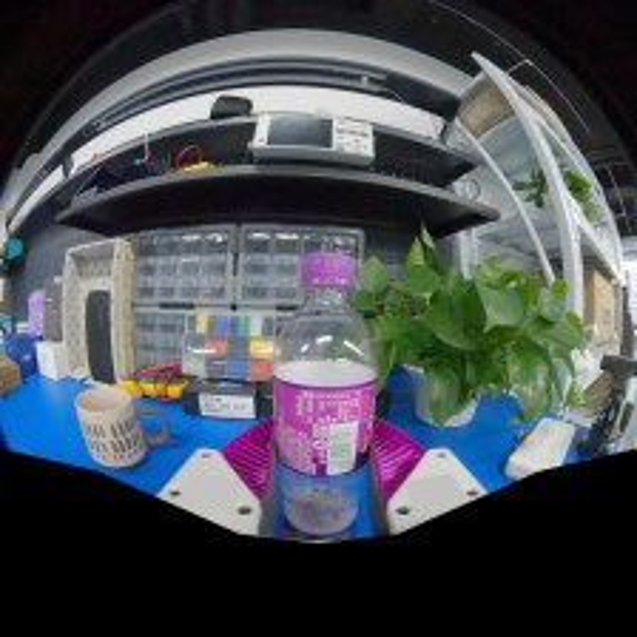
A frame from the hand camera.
distance from the surface at (402, 325) to the surface at (245, 226)? 393 mm.
Depth to the surface at (402, 325), please. 287 mm.
From the camera's viewpoint, is the surface at (260, 214) closer in than the surface at (245, 226)? No.
Is the surface at (149, 217) or is the surface at (351, 470) the farther one from the camera? The surface at (149, 217).
how far is the surface at (260, 214) from the surface at (345, 226) in real life 252 mm.
What is the distance between the camera and the surface at (268, 476)? 86 mm.
